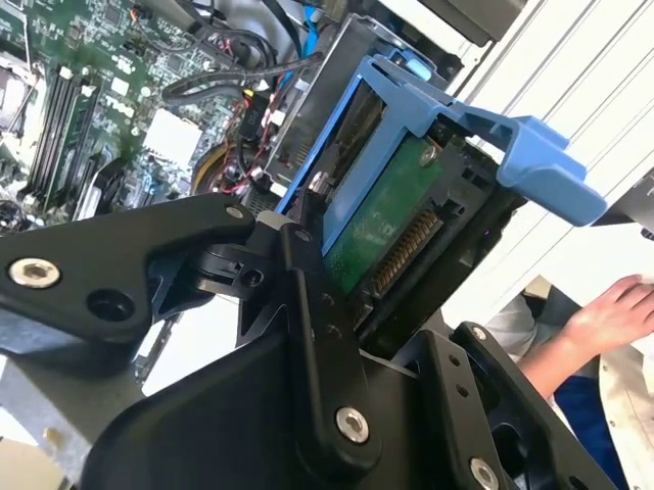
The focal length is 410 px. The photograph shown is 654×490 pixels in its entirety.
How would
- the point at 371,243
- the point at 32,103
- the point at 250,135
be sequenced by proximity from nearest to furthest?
the point at 371,243, the point at 250,135, the point at 32,103

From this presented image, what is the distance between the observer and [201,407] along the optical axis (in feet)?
0.211

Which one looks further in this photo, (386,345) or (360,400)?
(386,345)

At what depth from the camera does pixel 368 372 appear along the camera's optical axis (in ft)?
0.305

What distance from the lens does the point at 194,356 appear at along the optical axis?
0.555 metres

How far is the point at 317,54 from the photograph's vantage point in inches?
10.29

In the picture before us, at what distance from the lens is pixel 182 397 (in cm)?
6.4

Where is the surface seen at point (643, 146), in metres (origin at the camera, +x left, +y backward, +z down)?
(-0.324, -0.408, -0.099)

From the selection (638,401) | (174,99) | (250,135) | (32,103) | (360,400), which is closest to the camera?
(360,400)

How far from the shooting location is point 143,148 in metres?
0.404

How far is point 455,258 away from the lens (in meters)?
0.098

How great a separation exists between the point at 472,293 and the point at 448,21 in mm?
370

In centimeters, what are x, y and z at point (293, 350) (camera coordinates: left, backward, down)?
(0.6, -8.0, 2.1)

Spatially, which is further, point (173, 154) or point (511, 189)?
point (173, 154)

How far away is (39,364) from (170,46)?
367 millimetres

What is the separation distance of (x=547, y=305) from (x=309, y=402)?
2.919ft

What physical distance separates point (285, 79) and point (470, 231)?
0.254m

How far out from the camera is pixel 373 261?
11.2 centimetres

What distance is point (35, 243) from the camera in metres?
0.069

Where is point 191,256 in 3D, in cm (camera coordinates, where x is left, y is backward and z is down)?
(3.4, -10.1, 0.3)

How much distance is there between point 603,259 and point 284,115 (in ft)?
1.779

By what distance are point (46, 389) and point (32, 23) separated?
419 millimetres

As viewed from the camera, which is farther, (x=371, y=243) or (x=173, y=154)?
(x=173, y=154)
